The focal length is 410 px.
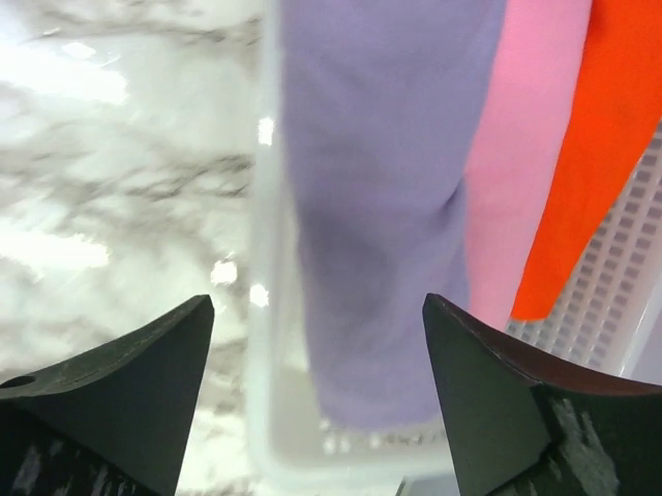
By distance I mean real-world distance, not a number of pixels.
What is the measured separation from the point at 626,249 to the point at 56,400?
0.34m

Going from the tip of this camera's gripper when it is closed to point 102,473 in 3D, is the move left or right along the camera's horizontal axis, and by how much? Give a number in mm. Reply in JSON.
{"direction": "left", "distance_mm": 39}

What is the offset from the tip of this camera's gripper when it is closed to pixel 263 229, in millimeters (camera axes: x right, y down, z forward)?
(-44, -34, 142)

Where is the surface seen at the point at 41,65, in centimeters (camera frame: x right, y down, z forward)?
(-16.5, -10.4, 22.6)

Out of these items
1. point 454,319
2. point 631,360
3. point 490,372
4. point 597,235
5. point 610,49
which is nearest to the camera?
point 490,372

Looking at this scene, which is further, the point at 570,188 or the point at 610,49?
the point at 570,188

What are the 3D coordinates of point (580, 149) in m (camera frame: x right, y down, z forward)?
(0.147, -0.060, 0.239)

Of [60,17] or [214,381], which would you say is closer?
[60,17]

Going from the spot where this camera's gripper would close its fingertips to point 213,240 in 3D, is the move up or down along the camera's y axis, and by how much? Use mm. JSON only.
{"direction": "up", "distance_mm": 27}

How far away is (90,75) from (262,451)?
0.770 ft

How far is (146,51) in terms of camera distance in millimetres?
236

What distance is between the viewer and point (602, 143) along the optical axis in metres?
0.24

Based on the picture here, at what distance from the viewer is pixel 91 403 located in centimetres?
7.5

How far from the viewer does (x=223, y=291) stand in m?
0.30

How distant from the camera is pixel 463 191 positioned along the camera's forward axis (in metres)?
0.20

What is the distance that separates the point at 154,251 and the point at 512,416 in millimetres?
257

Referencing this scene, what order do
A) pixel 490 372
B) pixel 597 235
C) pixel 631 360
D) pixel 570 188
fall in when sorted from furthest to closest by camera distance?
pixel 597 235, pixel 631 360, pixel 570 188, pixel 490 372

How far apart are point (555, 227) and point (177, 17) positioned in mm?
271

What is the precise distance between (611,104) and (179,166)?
0.26 meters

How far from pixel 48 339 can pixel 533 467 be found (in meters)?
0.32

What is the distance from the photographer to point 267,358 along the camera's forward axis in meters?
0.20

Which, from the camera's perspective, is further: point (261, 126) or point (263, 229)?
point (263, 229)

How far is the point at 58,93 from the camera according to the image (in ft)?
0.76

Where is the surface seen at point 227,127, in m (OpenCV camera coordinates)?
(-0.069, -0.079, 0.261)

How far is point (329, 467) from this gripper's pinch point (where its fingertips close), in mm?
142

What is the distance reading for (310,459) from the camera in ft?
0.78

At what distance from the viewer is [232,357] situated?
320mm
